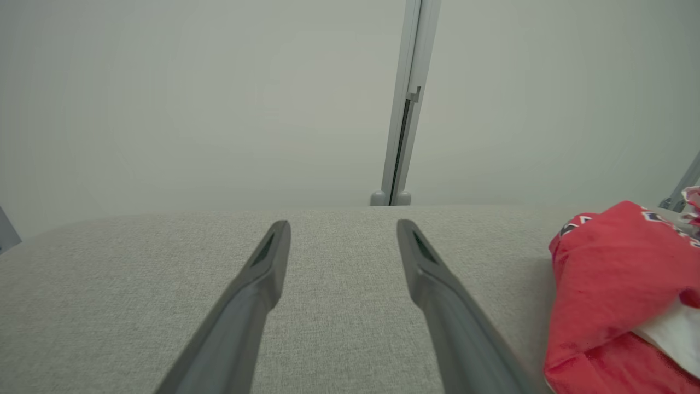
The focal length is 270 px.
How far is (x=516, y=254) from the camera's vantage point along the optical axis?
294mm

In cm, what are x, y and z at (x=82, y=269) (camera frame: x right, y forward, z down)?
(-25.7, 24.7, 5.8)

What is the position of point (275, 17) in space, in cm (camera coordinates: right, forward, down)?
(-14.5, 51.3, -37.3)

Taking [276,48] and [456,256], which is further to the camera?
[276,48]

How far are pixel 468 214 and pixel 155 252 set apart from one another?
15.58 inches

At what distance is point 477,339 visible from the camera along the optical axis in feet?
0.20

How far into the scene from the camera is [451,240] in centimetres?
31.3

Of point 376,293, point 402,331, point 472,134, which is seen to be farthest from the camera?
point 472,134

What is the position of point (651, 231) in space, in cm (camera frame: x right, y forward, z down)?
(22.5, 19.0, 1.7)

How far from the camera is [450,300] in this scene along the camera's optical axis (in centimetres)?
7.1

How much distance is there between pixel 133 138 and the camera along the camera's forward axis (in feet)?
1.92

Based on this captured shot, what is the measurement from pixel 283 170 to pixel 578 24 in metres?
0.76

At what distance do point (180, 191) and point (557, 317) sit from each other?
29.66 inches

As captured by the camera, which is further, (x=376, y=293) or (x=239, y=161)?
(x=239, y=161)

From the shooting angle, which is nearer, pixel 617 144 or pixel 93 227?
pixel 93 227

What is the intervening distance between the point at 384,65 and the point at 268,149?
0.32 m

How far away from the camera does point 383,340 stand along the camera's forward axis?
192 mm

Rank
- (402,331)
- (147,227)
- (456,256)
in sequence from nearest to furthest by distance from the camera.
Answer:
(402,331)
(456,256)
(147,227)

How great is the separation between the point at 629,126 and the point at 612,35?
0.28m

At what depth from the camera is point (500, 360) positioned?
0.06 meters

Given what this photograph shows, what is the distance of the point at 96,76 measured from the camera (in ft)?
1.69

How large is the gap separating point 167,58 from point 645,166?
133.3cm

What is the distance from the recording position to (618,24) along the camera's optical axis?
1.911 ft
